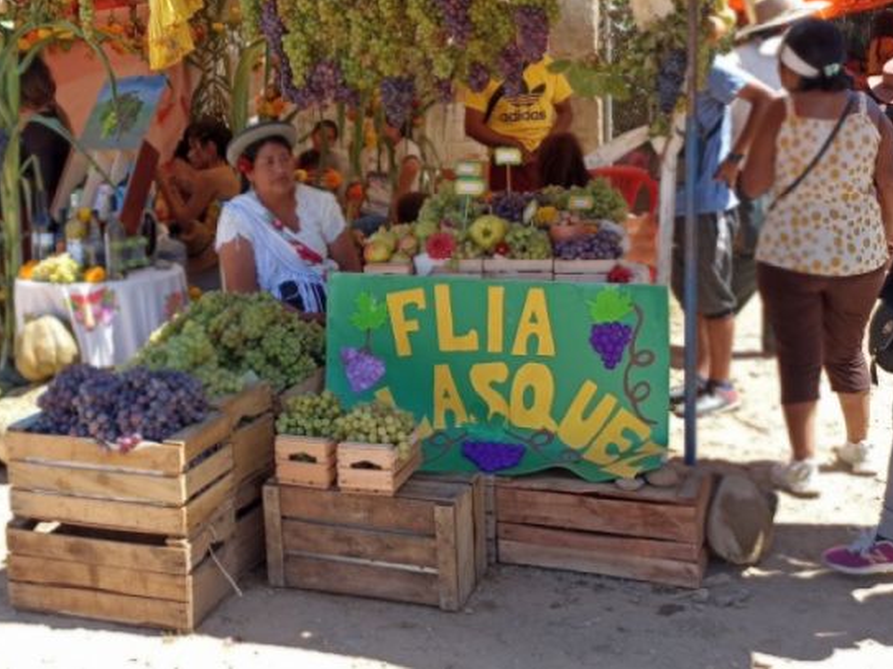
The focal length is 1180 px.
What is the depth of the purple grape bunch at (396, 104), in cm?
547.3
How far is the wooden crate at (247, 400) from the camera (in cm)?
449.6
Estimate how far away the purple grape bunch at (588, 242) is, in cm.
485.5
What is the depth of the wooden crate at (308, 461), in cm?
424.2
